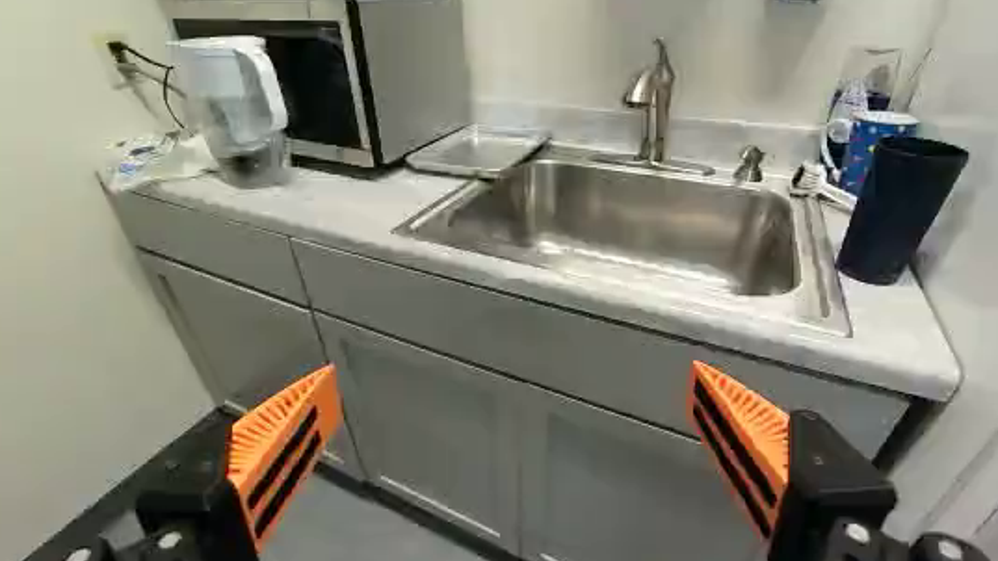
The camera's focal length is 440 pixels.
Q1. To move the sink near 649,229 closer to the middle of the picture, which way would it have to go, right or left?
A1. left

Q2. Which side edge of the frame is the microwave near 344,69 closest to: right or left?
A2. left

